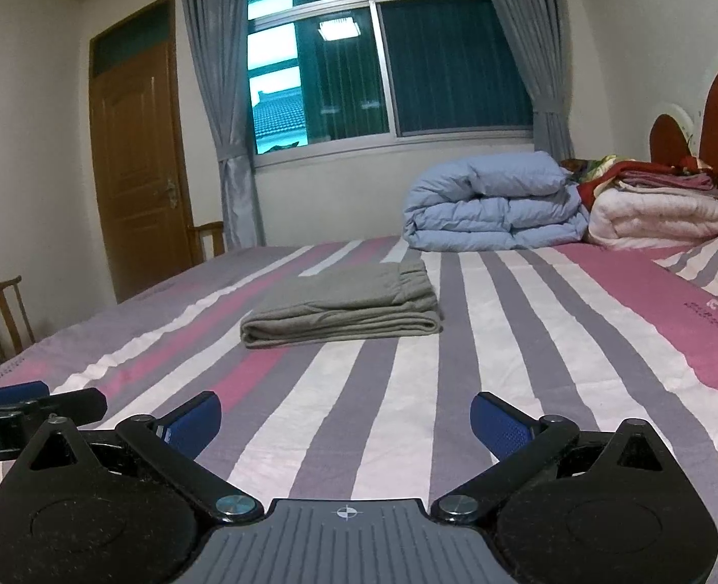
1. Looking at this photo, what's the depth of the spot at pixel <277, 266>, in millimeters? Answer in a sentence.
In camera coordinates, the spot at pixel <277, 266> has a depth of 1128 mm.
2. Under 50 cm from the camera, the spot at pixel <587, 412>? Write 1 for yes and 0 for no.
1
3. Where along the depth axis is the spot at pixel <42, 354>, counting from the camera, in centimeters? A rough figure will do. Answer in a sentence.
The distance between the lens and the spot at pixel <42, 354> is 57 cm.
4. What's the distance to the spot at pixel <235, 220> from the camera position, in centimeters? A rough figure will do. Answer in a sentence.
Looking through the camera, the spot at pixel <235, 220> is about 190 cm away.
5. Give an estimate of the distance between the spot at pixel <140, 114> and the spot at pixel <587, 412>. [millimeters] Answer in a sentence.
The straight-line distance between the spot at pixel <140, 114> and the spot at pixel <587, 412> is 2560 mm.
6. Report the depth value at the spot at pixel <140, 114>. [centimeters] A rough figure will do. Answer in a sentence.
The range from the camera to the spot at pixel <140, 114> is 189 cm.
